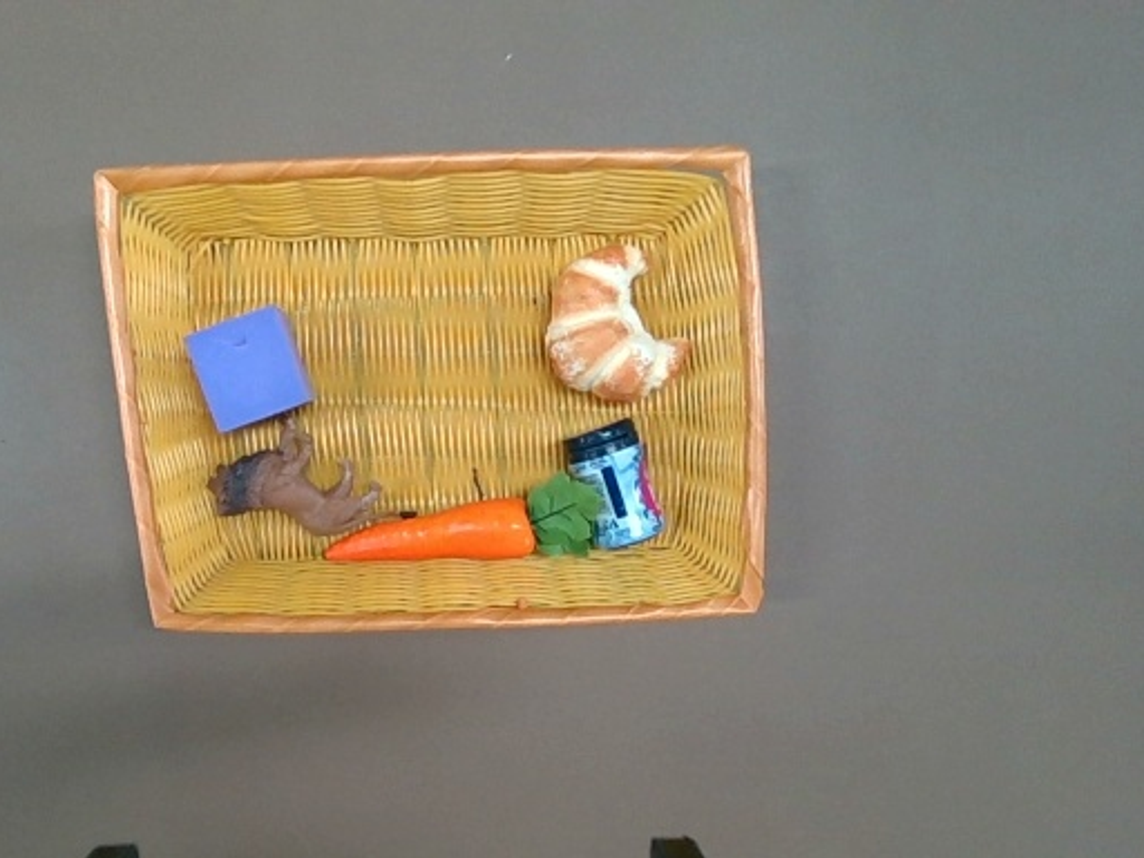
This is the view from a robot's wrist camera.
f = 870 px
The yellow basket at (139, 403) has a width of 39.3 centimetres.
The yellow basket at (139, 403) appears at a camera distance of 53.1 centimetres.
